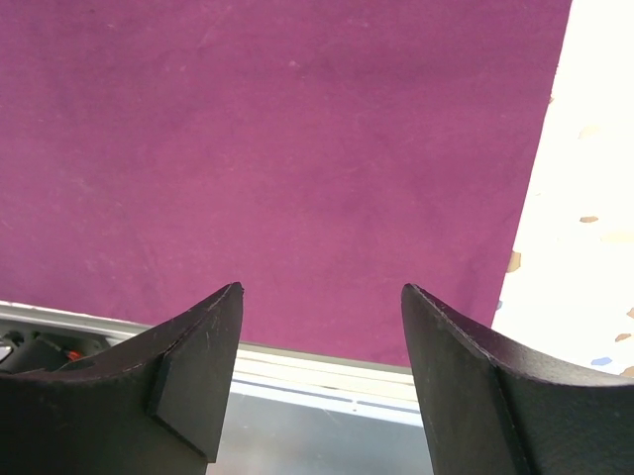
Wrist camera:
Seen from the camera, pixel (273,425) lies at a depth of 528 mm.
Pixel (105,47) lies at roughly 244 mm from the camera.
In camera coordinates, pixel (573,152) has a depth of 214 mm.
Of the pair pixel (248,113) and pixel (298,210), the one farther out is pixel (298,210).
Pixel (274,357) sits 423 mm from the camera.
